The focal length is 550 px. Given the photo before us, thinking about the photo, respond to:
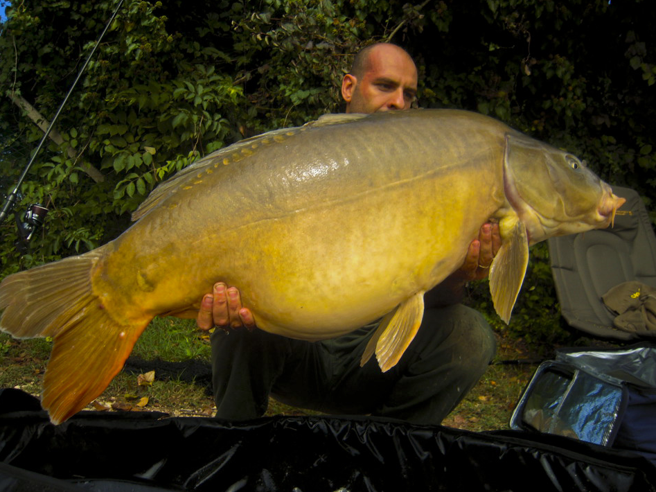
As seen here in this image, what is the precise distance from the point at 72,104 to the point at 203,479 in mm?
2747

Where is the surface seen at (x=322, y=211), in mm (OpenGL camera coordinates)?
(-12, 73, -1155)

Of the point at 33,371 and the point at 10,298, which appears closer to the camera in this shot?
the point at 10,298

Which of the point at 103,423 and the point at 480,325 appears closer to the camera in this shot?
the point at 103,423

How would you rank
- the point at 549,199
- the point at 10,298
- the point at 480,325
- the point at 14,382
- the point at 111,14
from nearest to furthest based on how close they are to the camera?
the point at 10,298
the point at 549,199
the point at 480,325
the point at 14,382
the point at 111,14

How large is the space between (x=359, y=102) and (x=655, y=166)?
244 cm

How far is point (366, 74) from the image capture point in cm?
215

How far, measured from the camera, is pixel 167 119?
117 inches

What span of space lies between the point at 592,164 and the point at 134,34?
2879 millimetres

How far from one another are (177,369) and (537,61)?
2689 millimetres

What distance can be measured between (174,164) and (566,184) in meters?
2.02

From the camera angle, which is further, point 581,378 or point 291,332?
point 581,378

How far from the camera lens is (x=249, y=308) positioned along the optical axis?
1.23 meters

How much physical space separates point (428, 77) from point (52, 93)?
233 cm

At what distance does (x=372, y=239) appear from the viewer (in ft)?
3.82

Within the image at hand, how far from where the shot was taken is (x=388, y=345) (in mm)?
1221

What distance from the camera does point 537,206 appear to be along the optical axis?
1.36 m

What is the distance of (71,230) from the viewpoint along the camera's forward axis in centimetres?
327

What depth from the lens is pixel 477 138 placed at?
1281 mm

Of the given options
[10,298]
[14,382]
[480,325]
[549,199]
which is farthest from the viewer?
[14,382]

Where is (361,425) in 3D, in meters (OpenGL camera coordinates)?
(0.08, -0.44, -1.36)

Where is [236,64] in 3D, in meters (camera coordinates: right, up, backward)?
(-0.56, 1.10, -3.37)

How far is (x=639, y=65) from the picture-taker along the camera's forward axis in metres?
3.38
